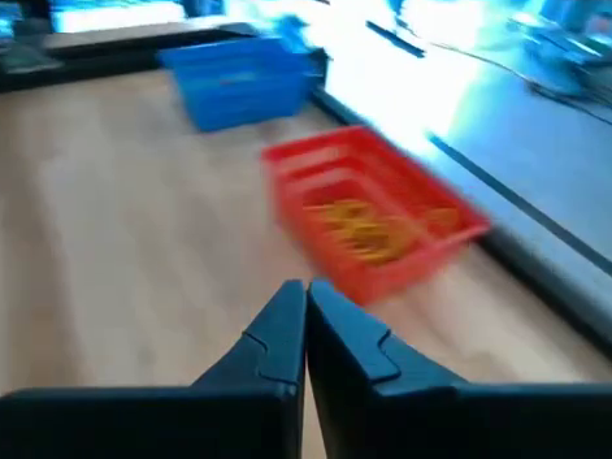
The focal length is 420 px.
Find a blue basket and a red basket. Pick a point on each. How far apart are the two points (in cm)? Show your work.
Blue basket: pixel (256, 79), depth ≈ 45.0 cm
Red basket: pixel (337, 165), depth ≈ 39.7 cm
Difference in the image plane ≈ 12.6 cm
Depth difference = 45.0 − 39.7 = 5.3 cm
Distance = √(difference in the image plane² + depth difference²) = √(12.6² + 5.3²) = 13.7 cm
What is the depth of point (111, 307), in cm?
30.1
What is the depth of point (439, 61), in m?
2.881
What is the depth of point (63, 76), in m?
0.544
